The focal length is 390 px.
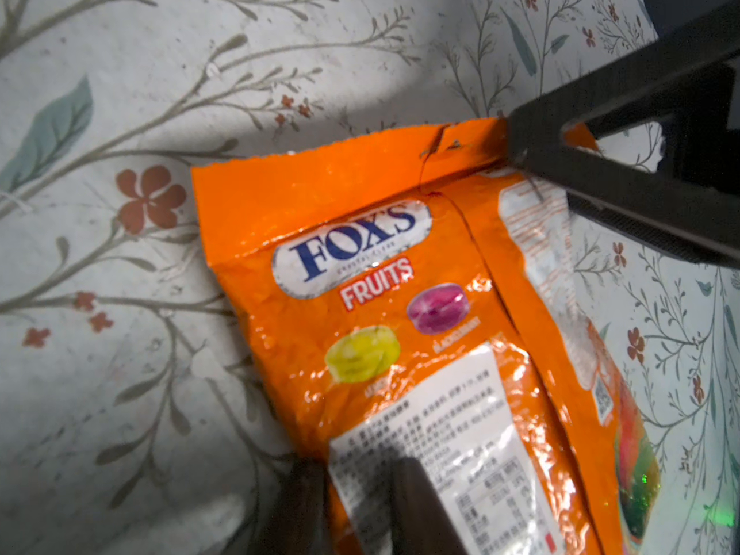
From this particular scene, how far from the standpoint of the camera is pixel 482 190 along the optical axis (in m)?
0.11

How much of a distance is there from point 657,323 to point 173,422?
0.26 metres

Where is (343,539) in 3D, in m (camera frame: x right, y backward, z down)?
(-0.006, -0.088, 0.054)

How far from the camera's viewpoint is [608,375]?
0.12m

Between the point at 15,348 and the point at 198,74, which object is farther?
the point at 198,74

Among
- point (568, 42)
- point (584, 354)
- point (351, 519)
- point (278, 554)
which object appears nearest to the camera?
point (278, 554)

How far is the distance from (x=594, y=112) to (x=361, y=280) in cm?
7.4

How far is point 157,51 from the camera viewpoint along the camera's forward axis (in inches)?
3.62

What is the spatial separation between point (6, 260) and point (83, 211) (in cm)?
1.6

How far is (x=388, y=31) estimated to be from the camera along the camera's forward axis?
14.1 cm

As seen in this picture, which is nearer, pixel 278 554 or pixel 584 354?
pixel 278 554

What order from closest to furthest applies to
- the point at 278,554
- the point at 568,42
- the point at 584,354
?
the point at 278,554
the point at 584,354
the point at 568,42

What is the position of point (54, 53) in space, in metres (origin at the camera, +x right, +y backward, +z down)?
(-0.070, -0.079, -0.046)

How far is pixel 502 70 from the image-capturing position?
0.18 meters

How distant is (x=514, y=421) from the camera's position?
0.10m

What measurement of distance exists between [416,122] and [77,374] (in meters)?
0.12

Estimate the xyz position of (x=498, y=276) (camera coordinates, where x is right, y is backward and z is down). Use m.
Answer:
(0.033, -0.104, 0.000)

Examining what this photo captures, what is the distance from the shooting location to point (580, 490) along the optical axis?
103mm

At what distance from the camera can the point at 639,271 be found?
0.23 meters

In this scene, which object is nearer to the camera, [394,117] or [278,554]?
[278,554]

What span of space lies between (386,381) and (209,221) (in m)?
0.05

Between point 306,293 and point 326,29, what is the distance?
0.289ft

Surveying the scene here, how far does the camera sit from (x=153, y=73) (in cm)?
9.1
